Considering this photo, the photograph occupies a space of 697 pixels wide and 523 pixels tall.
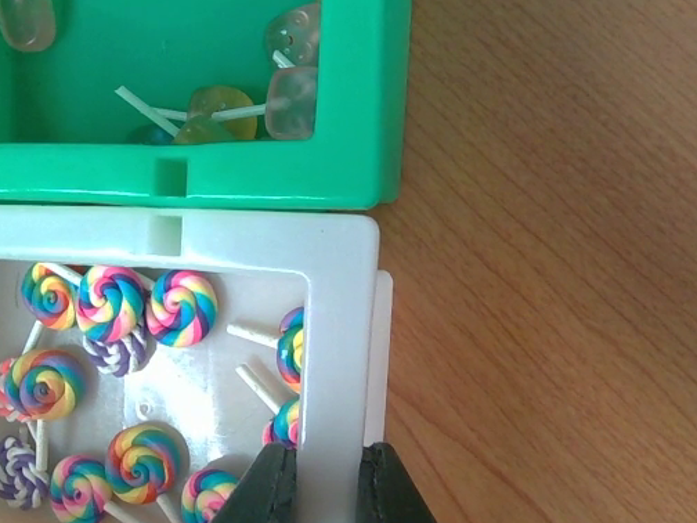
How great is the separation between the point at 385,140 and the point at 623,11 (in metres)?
0.102

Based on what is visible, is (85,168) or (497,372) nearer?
(85,168)

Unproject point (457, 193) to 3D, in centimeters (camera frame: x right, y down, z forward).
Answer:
(3.0, -1.9, 15.5)

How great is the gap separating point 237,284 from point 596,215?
0.340 feet

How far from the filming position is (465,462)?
153 mm

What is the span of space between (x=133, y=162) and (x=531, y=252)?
105 millimetres

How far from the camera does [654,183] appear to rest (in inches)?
5.61

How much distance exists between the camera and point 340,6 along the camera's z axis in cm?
8.5

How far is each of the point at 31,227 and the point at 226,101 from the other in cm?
8.3

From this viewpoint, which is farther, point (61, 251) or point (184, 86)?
point (184, 86)

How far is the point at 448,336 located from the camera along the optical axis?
6.08 inches

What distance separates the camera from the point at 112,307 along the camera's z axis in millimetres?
165

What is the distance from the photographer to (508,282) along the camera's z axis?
0.495ft

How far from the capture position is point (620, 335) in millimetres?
143

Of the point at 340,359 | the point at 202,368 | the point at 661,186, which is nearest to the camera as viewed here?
the point at 340,359

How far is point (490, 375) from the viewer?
5.96 inches

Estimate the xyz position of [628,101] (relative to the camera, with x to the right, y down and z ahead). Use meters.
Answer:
(0.073, -0.041, 0.144)

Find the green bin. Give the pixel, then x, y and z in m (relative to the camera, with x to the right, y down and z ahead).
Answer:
(158, 173), at (-0.032, -0.015, 0.090)
